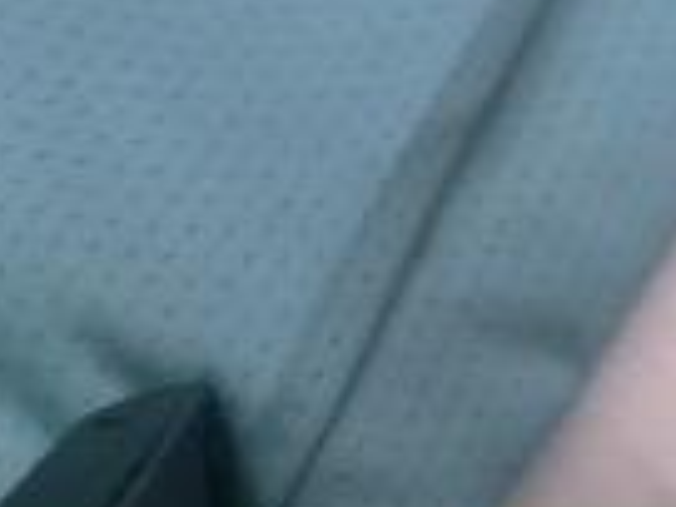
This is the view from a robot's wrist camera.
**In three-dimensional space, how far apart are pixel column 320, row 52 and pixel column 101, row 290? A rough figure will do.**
About 4 centimetres.

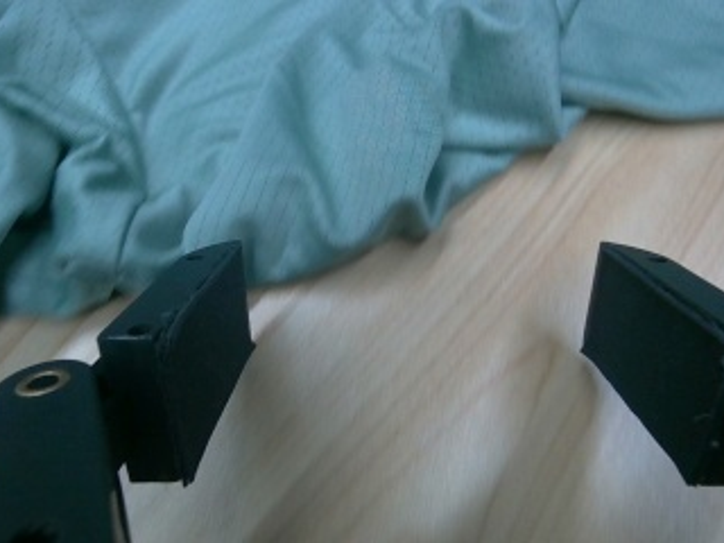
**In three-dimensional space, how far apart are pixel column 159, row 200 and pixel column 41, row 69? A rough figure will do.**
About 6 centimetres.

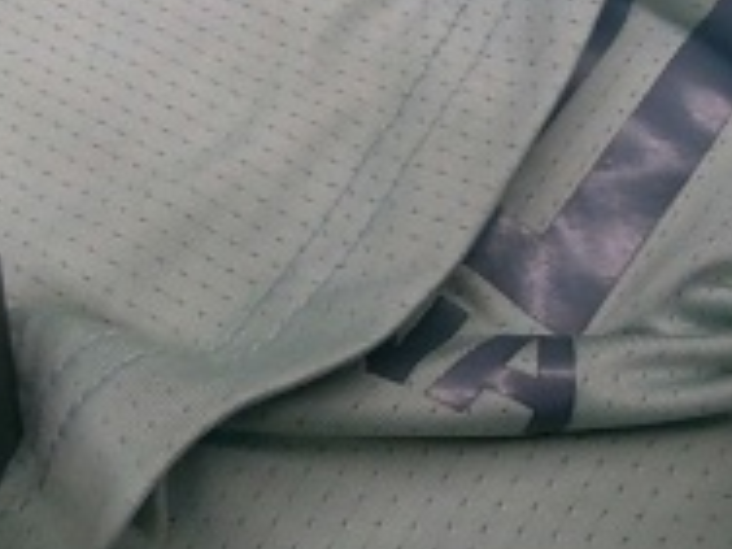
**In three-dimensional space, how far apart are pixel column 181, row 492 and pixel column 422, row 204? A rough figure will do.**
About 4 centimetres.

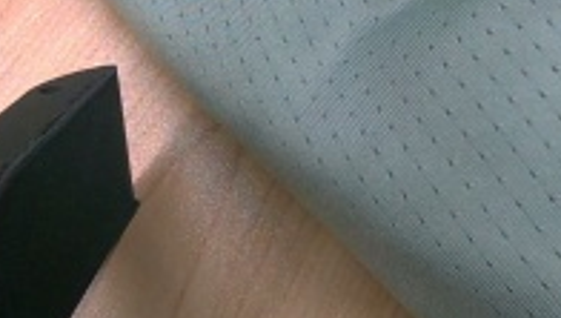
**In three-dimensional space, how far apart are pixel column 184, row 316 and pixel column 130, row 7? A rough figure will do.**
About 5 centimetres.

